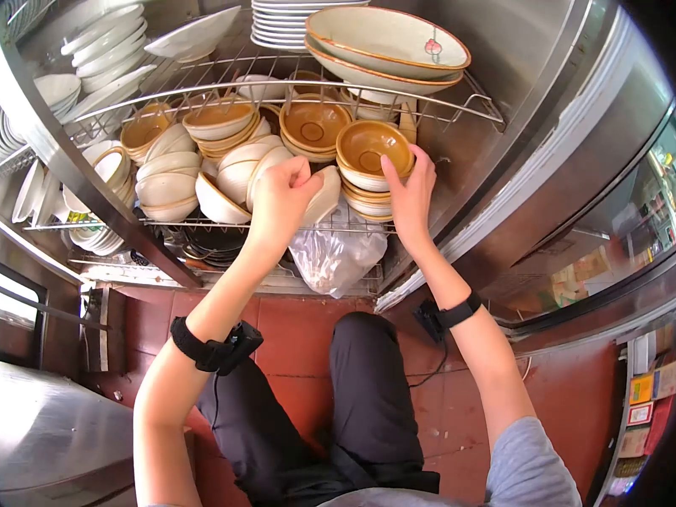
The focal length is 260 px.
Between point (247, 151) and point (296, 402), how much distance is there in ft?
2.261

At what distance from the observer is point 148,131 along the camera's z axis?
1.331 ft

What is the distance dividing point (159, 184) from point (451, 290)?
1.551 feet

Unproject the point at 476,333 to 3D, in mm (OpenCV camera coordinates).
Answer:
(174, 98, 279)

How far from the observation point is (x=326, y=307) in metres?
0.794

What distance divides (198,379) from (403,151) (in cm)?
43.5

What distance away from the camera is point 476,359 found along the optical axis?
0.278 m

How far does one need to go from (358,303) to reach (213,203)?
540 millimetres

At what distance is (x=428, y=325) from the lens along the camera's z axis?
339 mm

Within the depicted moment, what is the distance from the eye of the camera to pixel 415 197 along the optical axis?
31.8 cm

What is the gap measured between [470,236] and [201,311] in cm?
31.2

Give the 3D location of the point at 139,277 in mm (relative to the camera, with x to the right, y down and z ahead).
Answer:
(-664, 82, 685)

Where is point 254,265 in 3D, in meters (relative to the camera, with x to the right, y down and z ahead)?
(-0.072, 0.011, 0.218)

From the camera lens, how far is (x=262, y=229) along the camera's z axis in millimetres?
226

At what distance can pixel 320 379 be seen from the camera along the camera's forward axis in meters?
0.713

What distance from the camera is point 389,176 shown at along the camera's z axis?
330mm

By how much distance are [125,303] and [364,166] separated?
0.909 meters

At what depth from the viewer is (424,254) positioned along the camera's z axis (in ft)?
1.052
